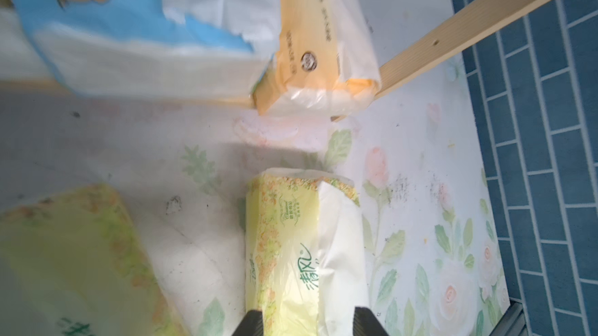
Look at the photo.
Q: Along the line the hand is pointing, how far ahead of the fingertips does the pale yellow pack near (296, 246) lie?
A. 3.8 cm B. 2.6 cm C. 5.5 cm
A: C
